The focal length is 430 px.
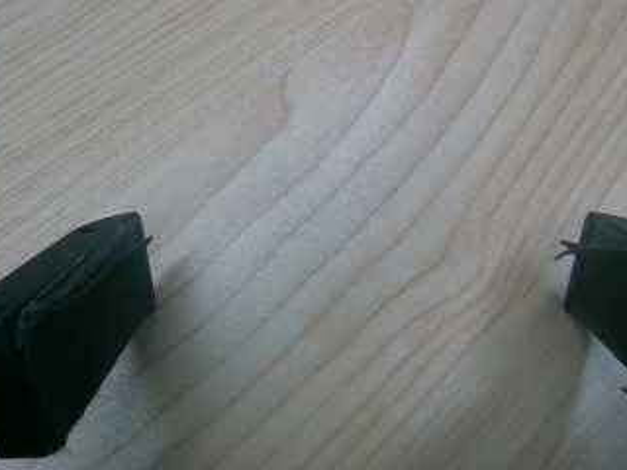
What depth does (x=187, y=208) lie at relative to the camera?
0.355ft

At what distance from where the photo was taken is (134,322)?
79mm

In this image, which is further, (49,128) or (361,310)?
(49,128)

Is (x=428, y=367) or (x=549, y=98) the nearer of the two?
(x=428, y=367)

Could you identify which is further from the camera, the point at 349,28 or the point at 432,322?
the point at 349,28

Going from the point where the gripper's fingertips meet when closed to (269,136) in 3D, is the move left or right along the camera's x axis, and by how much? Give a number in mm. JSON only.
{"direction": "left", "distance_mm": 25}

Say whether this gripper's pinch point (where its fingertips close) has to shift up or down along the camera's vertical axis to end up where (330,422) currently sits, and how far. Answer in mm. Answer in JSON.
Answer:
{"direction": "down", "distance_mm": 37}

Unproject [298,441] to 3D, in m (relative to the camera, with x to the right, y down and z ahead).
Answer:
(-0.003, 0.043, 0.088)

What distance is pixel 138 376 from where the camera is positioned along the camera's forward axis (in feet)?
0.308

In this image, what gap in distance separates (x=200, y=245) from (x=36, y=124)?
6.1 centimetres

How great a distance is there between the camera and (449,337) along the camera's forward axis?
0.095 metres

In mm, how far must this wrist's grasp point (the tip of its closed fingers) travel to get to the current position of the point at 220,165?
43

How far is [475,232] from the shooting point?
103 millimetres

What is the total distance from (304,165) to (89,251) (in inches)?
2.31

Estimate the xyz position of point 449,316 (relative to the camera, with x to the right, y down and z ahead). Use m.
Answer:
(0.031, 0.019, 0.096)

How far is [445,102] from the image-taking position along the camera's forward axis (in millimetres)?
117

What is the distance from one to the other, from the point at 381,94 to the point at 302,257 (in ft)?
0.172

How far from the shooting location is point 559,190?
0.350ft

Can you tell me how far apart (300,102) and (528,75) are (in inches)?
2.60

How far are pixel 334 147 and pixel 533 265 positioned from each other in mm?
58

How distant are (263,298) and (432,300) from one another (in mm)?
39

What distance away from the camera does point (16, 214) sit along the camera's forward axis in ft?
0.357

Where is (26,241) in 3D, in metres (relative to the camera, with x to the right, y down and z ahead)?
(-0.070, 0.002, 0.106)

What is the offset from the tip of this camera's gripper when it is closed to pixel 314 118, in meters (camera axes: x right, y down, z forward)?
(-0.013, -0.034, 0.006)

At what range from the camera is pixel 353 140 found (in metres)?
0.114
